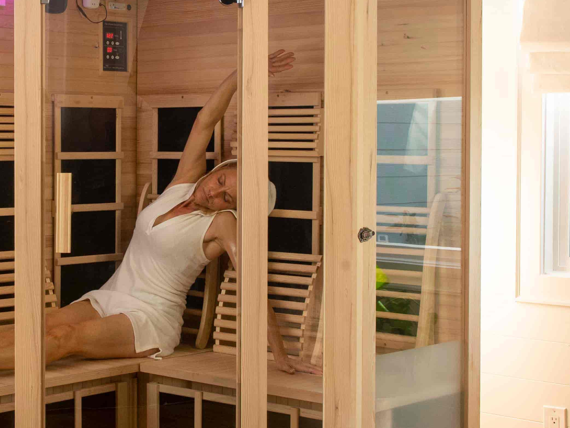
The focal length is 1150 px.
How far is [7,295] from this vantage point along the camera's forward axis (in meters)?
3.22

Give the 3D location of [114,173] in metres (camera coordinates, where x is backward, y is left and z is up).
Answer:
(-3.22, 0.48, 0.11)

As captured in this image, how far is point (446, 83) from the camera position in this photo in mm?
3641

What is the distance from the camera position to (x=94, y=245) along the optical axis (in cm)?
324

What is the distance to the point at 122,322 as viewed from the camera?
129 inches

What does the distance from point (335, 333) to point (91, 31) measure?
1105 mm

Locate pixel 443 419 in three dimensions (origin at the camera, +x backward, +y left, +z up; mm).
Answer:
(-3729, -481, -638)

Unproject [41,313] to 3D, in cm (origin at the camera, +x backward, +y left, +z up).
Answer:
(-323, 69, -28)

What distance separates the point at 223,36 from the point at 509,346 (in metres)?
1.62

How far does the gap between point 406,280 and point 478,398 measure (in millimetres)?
525

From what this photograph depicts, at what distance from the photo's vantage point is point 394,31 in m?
3.46

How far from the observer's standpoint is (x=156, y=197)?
10.7ft

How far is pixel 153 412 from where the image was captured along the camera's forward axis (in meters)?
3.27

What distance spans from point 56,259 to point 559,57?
1838 millimetres

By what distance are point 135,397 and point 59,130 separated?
0.79 meters

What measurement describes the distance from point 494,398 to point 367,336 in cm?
98

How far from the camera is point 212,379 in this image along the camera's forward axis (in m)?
3.31

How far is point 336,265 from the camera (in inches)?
132
